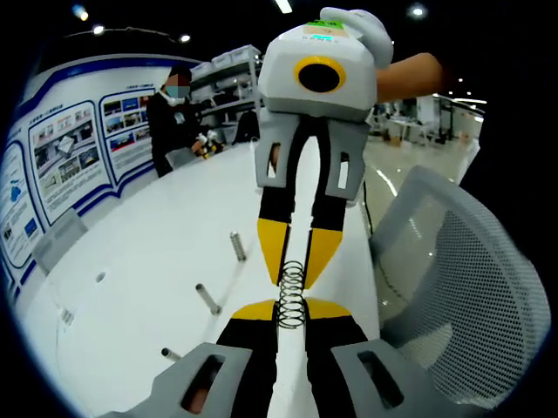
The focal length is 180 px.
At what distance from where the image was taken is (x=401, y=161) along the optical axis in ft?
9.916

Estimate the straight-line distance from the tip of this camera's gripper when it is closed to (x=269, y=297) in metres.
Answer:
0.147

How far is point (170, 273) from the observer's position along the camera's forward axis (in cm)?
29.7

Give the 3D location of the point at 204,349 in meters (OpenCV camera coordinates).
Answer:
(-0.031, 0.052, 0.051)

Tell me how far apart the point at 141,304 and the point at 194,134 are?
148.5 cm

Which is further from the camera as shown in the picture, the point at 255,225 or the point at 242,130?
the point at 242,130

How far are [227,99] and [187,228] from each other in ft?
7.403

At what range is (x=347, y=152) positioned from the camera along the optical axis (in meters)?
0.121

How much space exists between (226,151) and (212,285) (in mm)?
1334

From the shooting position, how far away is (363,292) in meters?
0.231

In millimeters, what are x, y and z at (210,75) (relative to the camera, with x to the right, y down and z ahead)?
(-1035, -1937, 1890)

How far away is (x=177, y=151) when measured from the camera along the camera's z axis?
1231mm

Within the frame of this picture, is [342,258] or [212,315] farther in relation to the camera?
[342,258]

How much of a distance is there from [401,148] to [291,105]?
5.011m

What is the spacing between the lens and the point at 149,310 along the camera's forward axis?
0.220 m

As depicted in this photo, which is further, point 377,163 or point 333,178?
point 377,163

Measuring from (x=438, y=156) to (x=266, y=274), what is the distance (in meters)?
5.049

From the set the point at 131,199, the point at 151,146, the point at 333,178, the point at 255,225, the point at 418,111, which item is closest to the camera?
the point at 333,178

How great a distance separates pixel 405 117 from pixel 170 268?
6269mm

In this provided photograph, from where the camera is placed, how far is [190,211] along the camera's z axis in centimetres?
52.4

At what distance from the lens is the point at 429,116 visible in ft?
11.639

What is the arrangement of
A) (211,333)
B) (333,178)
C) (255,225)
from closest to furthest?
(333,178) < (211,333) < (255,225)

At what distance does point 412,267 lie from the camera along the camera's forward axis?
21.9 centimetres

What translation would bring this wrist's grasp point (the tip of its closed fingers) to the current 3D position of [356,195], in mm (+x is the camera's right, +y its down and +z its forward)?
(46, -71, 5)

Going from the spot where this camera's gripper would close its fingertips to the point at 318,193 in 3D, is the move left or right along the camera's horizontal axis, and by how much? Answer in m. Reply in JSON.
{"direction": "right", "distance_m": 0.020}

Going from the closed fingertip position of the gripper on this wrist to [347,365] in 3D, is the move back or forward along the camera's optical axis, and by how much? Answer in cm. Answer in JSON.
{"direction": "back", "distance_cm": 7.1}

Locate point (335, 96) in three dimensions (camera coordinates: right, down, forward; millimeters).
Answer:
(31, -71, 93)
